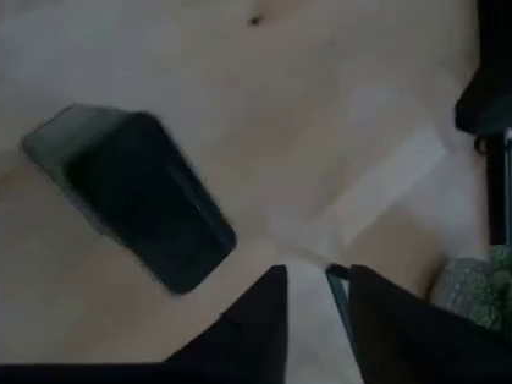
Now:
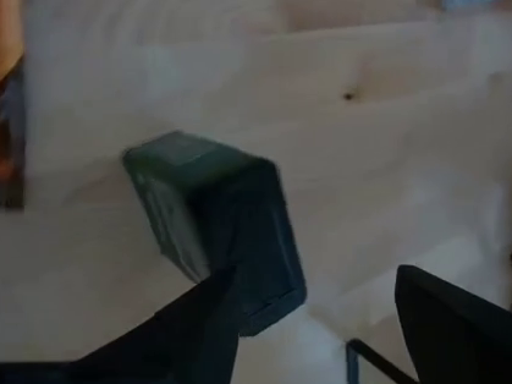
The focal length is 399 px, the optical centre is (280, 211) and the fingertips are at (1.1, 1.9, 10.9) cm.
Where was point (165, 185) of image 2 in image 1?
[55, 164]
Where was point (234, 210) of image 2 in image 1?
[121, 174]
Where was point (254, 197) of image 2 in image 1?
[140, 158]
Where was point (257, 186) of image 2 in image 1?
[139, 145]
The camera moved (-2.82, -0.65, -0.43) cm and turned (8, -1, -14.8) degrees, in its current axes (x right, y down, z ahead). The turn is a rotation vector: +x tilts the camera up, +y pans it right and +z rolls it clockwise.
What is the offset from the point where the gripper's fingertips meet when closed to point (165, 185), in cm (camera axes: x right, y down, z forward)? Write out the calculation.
Same point in image 1: (55, 164)
Lens distortion: small
Corrected for the turn = (55, 164) rotated by (-8, 1, 14.8) degrees = (79, 166)
Parallax in x = 79 − 165 = -86 px
Pixels from centre = 79 − 280 = -201 px
Depth = (focal length × move right − pixels from centre × move ahead) / parallax = (399 × (-2.82) − (-201) × (-0.43)) / (-86) = (-1125.18 − 86.43) / (-86) = -1211.61 / (-86) = 14.1 cm
Right of the camera = (x − centre x) × depth / focal length = (165 − 280) × 14.1 / 399 = -4.1 cm
Down from the camera = (y − centre y) × depth / focal length = (185 − 211) × 14.1 / 399 = -0.9 cm
Offset = (right, down, depth) − fingertips = (-4.1, -0.9, 14.1) − (1.1, 1.9, 10.9) = (-5.2, -2.8, 3.2) cm
Between the fingers? no
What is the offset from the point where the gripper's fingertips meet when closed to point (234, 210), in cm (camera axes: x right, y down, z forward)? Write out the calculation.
Same point in image 1: (121, 174)
Lens distortion: small
Corrected for the turn = (121, 174) rotated by (-8, 1, 14.8) degrees = (138, 191)
Parallax in x = 138 − 234 = -96 px
Pixels from centre = 138 − 280 = -142 px
Depth = (focal length × move right − pixels from centre × move ahead) / parallax = (399 × (-2.82) − (-142) × (-0.43)) / (-96) = (-1125.18 − 61.06) / (-96) = -1186.24 / (-96) = 12.4 cm
Right of the camera = (x − centre x) × depth / focal length = (234 − 280) × 12.4 / 399 = -1.4 cm
Down from the camera = (y − centre y) × depth / focal length = (210 − 211) × 12.4 / 399 = 0.0 cm
Offset = (right, down, depth) − fingertips = (-1.4, 0.0, 12.4) − (1.1, 1.9, 10.9) = (-2.5, -1.9, 1.5) cm
Between the fingers? no
